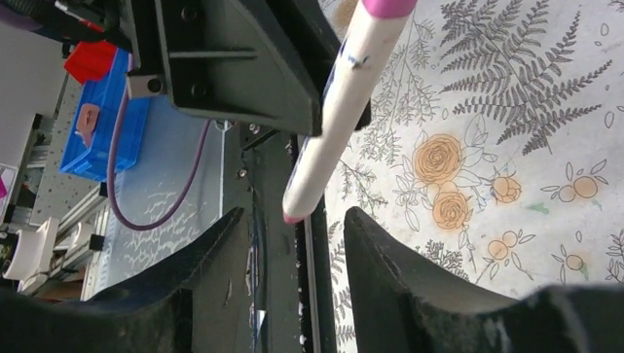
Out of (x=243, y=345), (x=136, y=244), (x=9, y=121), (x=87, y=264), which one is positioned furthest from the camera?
(x=9, y=121)

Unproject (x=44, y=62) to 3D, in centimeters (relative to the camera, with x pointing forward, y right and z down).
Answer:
(229.5, -151.6, -64.5)

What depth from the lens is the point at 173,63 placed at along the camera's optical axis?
0.164 m

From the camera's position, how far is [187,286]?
0.078 m

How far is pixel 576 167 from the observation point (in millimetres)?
248

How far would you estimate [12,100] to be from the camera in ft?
6.976

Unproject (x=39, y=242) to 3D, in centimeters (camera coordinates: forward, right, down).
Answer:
(94.3, -62.5, 15.2)

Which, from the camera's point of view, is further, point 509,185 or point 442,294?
point 509,185

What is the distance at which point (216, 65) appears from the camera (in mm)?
163

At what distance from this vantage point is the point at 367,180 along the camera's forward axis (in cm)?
35.8

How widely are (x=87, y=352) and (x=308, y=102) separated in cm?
9.1

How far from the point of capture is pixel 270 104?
13.9 centimetres

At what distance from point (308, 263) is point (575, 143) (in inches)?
8.99

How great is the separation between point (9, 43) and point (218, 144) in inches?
91.44

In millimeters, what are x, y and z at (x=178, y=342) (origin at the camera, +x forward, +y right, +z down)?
(64, -20, 25)

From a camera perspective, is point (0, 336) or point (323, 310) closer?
point (0, 336)

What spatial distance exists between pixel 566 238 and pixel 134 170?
0.698m

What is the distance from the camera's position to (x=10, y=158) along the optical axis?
206.0cm

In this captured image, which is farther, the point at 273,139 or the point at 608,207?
the point at 273,139

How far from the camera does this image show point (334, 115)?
120mm

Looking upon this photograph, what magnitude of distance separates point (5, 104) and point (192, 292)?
2.593m

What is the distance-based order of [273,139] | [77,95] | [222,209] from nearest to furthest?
[273,139], [222,209], [77,95]
